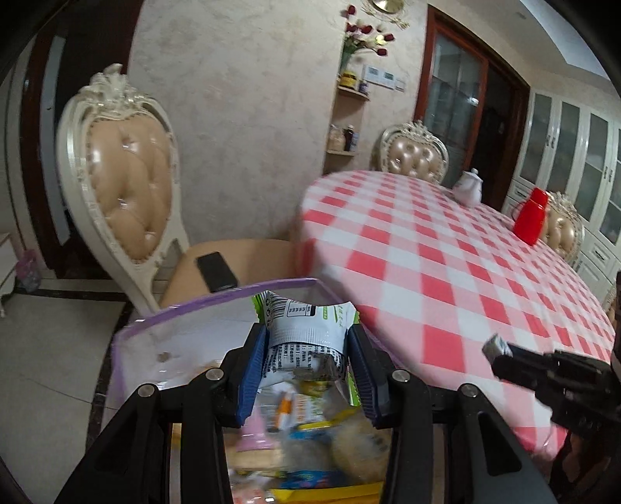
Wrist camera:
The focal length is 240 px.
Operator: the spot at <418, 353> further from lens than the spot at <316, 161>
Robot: Nope.
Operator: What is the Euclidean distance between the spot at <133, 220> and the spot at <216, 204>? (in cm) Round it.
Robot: About 74 centimeters apart.
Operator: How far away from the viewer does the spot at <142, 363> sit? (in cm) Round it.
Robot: Around 21 centimeters.
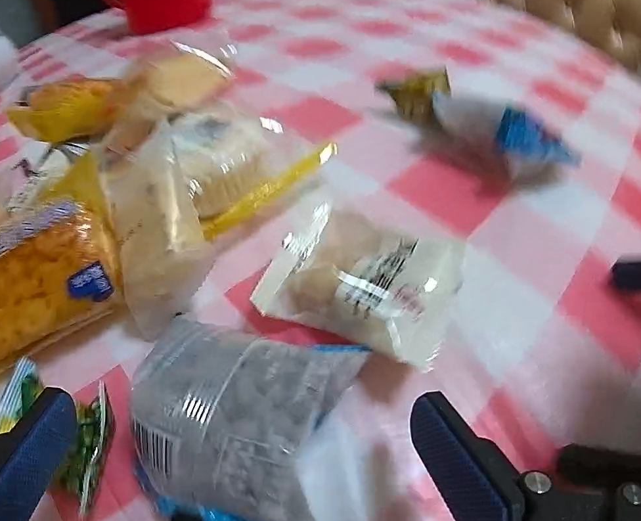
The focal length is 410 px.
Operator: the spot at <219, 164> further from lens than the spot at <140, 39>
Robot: Nope.
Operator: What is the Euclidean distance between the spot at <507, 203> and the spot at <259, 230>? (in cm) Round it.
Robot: About 14 centimeters apart.
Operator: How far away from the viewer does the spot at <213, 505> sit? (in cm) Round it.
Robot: Around 9 centimeters.
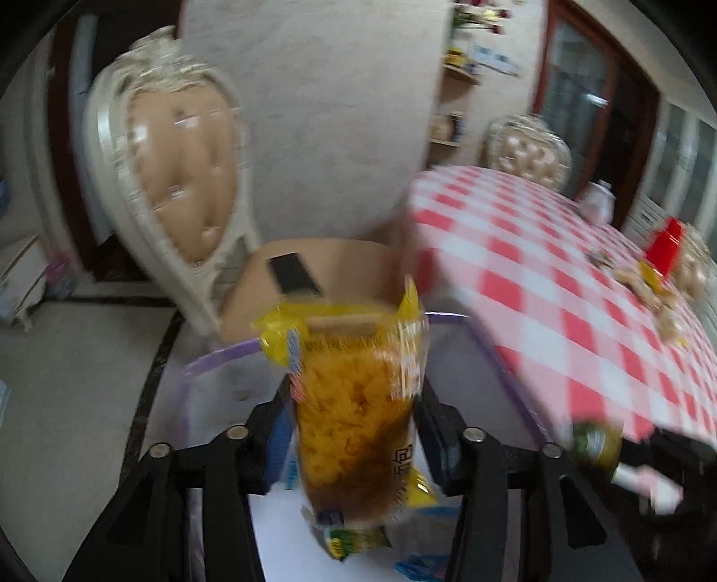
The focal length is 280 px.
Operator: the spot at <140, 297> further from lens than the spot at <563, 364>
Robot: Yep.
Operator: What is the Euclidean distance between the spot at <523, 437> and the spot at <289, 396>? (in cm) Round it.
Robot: About 19 centimeters apart.
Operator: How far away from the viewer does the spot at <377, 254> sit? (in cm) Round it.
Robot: Around 72 centimeters.
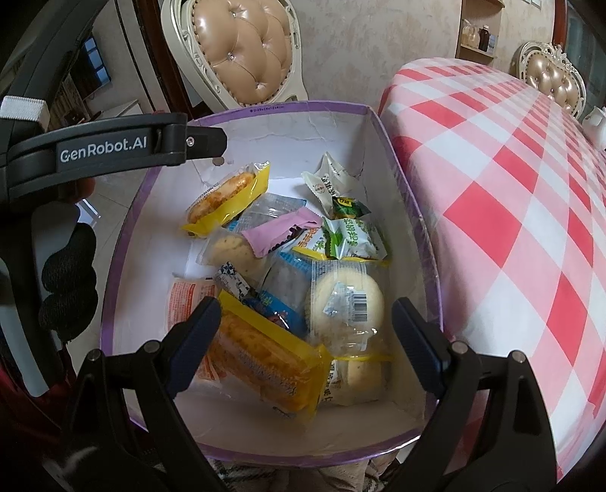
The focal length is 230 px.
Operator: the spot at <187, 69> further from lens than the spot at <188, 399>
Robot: Yep.
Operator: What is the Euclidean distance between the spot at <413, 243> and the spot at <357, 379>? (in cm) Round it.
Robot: About 13 centimeters apart.
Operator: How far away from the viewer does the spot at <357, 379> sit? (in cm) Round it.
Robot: Around 18 centimeters.
